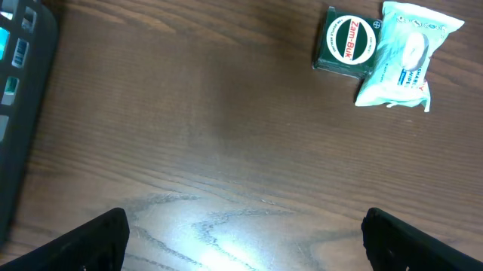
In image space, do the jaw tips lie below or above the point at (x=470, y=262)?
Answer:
above
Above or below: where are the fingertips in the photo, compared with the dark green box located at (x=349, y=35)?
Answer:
below
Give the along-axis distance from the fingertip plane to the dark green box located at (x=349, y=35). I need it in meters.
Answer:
0.219
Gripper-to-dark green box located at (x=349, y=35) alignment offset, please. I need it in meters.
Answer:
right: 0.117, up: 0.054
